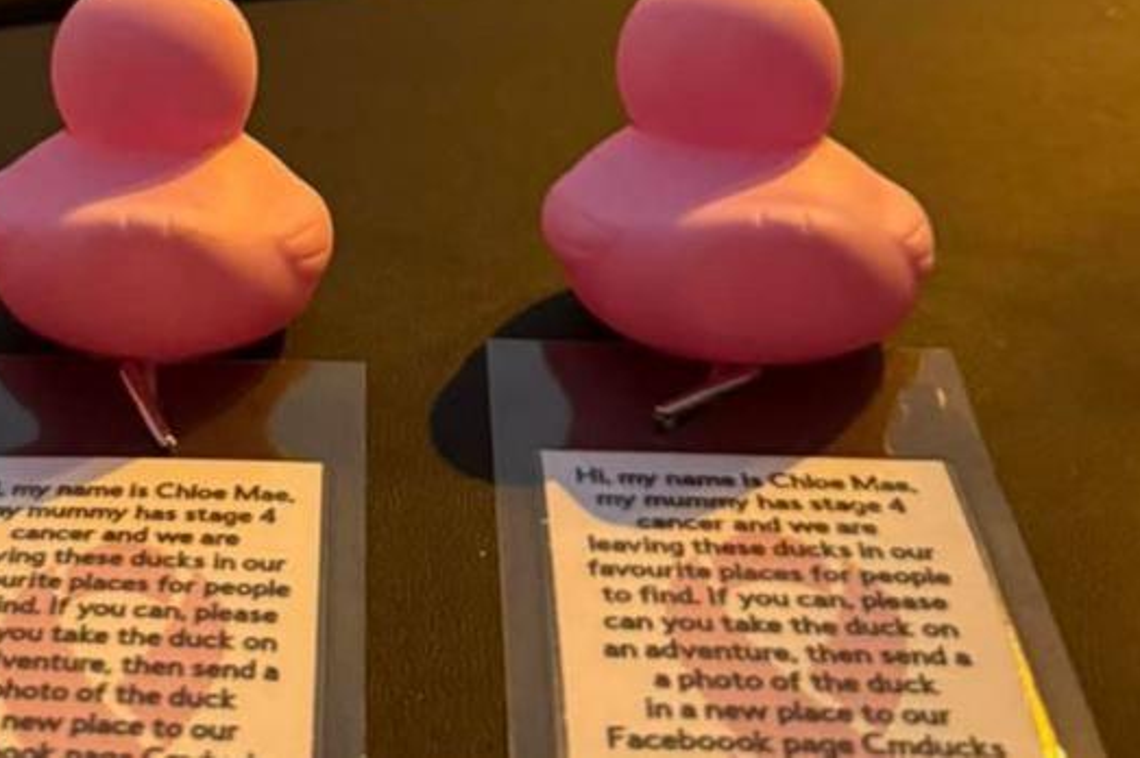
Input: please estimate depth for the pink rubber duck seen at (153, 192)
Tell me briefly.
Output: Its depth is about 15.4 in.
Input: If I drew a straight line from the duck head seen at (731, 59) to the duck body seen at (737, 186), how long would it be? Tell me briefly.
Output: About 0.6 in.
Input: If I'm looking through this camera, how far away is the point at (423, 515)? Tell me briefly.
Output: The camera is 15.4 in from the point at (423, 515).
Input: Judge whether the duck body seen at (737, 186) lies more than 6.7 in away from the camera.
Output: Yes.
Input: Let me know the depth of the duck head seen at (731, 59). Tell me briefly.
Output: Roughly 15.2 in from the viewpoint.
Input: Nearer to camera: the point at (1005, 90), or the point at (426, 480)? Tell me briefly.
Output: It looks like the point at (426, 480) is nearer.
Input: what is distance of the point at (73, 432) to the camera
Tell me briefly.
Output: Maybe 15.8 in.
